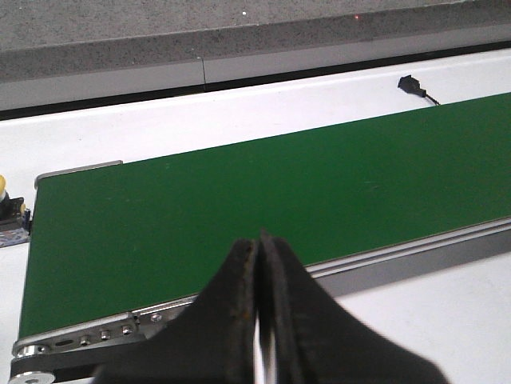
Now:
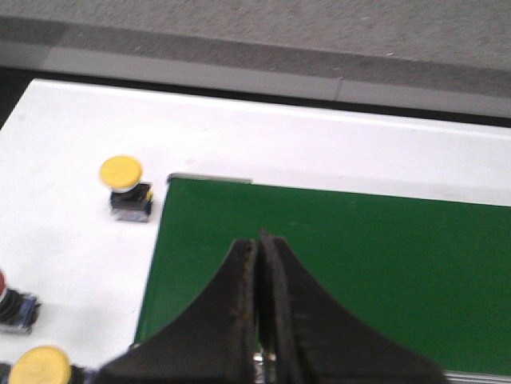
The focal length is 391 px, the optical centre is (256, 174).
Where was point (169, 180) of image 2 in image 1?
[37, 183]
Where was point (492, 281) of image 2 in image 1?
[356, 183]
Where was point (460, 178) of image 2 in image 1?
[329, 120]
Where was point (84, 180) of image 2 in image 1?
out of view
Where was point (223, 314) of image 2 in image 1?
on the gripper
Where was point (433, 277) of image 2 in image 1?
[305, 194]
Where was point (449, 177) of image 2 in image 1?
[319, 121]
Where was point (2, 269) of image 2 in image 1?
out of view
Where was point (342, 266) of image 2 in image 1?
[223, 208]
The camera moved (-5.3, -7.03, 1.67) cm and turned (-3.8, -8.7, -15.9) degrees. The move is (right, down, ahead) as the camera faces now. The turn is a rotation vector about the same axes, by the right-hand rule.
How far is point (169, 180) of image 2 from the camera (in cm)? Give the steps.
Same point in image 1: (37, 183)
Lens distortion: small
Corrected for the turn = (37, 183) rotated by (3.8, 8.7, 15.9) degrees = (117, 109)
Shift in y = 109 - 180 = -71 px
Pixels from centre = 109 - 174 = -65 px
Depth = (focal length * move down - pixels from centre * move ahead) / shift = (391 * (-7.03) - (-65) * 1.67) / (-71) = (-2748.73 - (-108.55)) / (-71) = -2640.18 / (-71) = 37.2 cm
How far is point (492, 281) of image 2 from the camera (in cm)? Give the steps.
Same point in image 1: (356, 183)
Lens distortion: small
Corrected for the turn = (356, 183) rotated by (3.8, 8.7, 15.9) degrees = (418, 194)
Shift in y = 194 - 281 = -87 px
Pixels from centre = 194 - 174 = 20 px
Depth = (focal length * move down - pixels from centre * move ahead) / shift = (391 * (-7.03) - 20 * 1.67) / (-87) = (-2748.73 - 33.4) / (-87) = -2782.13 / (-87) = 32.0 cm
